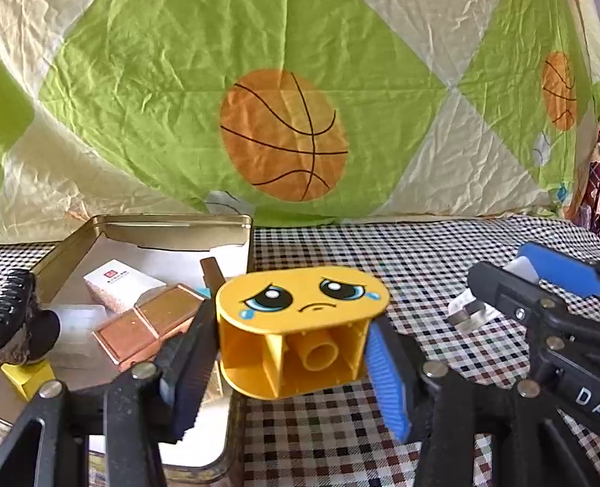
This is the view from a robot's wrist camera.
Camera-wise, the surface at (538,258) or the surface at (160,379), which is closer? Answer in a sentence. Of the two, the surface at (538,258) and the surface at (160,379), the one nearest the camera is the surface at (160,379).
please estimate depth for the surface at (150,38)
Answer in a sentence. The range from the camera to the surface at (150,38) is 280mm.
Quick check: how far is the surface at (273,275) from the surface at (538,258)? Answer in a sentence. Measured point to point, the surface at (273,275) and the surface at (538,258) are 151mm apart.
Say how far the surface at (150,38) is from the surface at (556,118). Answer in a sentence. The Euclidean distance from the surface at (150,38) to the surface at (556,118) measures 689mm.
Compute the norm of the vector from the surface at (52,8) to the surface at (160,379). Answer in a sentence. The distance of the surface at (52,8) from the surface at (160,379) is about 418mm.
